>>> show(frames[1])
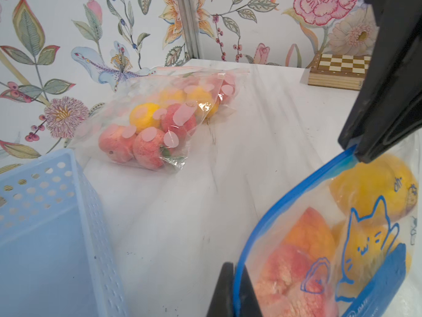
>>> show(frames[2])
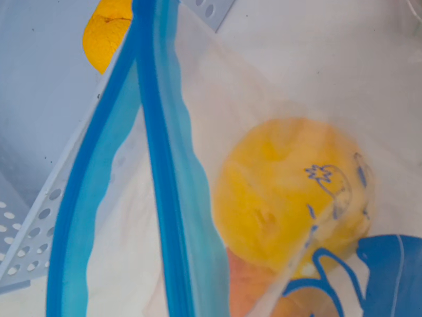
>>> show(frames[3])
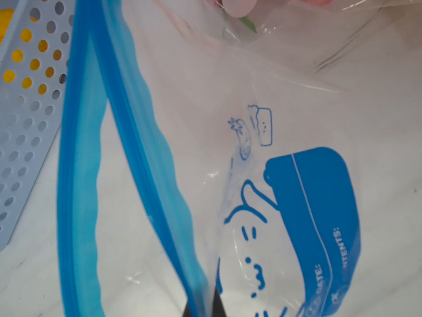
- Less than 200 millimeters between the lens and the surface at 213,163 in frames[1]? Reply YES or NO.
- NO
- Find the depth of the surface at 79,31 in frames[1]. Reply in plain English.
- Close to 473 millimeters.
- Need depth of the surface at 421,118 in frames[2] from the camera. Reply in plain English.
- The depth is 204 millimeters.
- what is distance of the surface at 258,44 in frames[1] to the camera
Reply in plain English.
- The depth is 658 millimeters.
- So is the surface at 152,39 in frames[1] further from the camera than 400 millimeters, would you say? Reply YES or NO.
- YES
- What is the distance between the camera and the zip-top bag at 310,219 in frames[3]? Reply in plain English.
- About 198 millimeters from the camera.
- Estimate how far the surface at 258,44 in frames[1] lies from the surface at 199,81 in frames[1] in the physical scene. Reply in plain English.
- Best guess: 347 millimeters.
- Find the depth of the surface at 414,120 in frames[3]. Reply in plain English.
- That's 192 millimeters.
